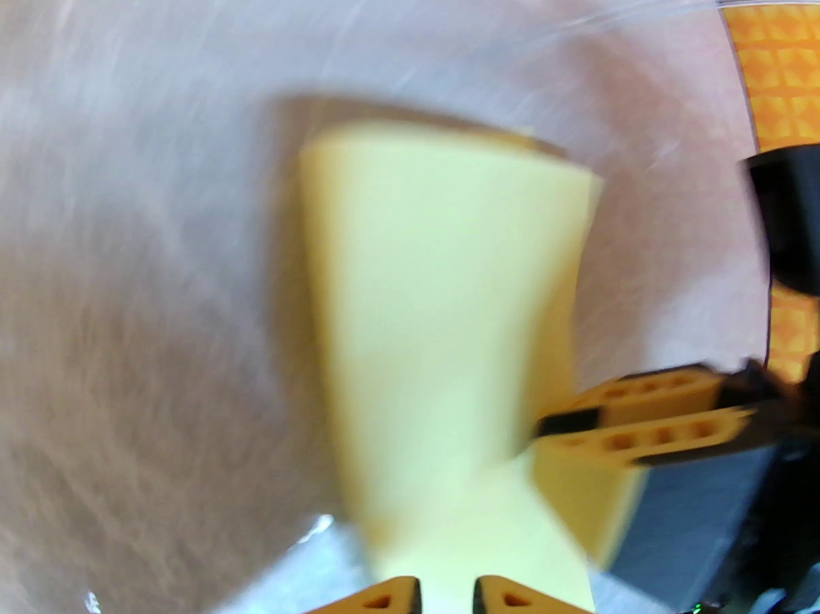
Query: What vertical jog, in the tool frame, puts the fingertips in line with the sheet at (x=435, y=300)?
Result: 4.3cm up
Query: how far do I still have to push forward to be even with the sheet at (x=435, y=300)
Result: 4.9cm
